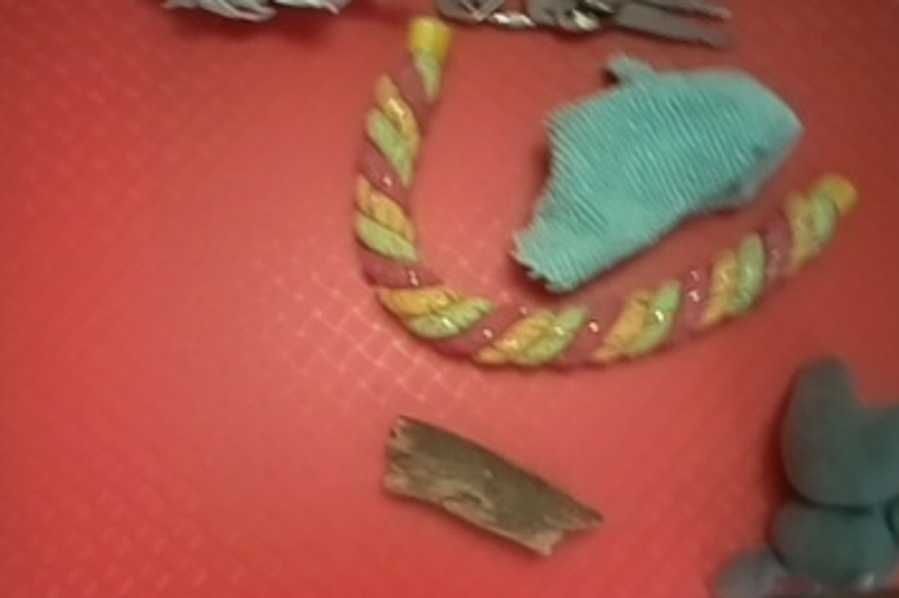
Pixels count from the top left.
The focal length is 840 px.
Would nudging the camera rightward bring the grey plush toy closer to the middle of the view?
yes
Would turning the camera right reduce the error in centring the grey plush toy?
yes
